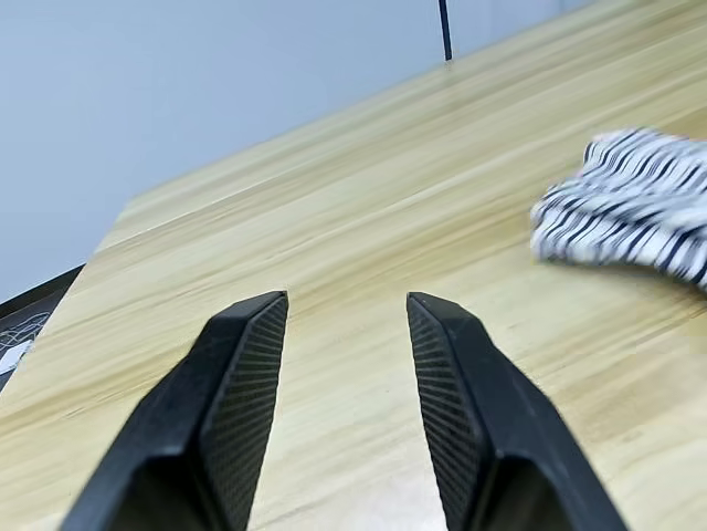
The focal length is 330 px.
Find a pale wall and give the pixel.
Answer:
(166, 87)

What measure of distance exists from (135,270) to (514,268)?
490mm

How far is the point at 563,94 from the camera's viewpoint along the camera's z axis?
1.550 ft

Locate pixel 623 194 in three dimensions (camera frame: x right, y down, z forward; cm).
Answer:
(18.7, -6.3, 23.4)

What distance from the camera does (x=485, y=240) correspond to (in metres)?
0.297

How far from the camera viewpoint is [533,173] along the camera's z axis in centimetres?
35.5

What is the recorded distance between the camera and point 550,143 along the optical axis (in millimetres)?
389

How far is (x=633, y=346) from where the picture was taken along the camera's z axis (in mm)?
192

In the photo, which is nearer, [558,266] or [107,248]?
[558,266]

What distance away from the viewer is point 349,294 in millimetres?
300

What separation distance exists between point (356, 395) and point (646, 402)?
0.522 ft

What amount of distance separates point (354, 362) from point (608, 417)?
0.492ft

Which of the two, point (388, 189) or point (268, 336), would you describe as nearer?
point (268, 336)

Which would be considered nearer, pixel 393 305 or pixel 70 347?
pixel 393 305

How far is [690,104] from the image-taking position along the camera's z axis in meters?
0.360

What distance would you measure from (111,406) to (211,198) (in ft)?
1.411

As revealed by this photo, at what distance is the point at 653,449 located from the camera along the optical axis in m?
0.157

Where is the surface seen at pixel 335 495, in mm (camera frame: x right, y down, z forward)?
(-12, 114, 182)
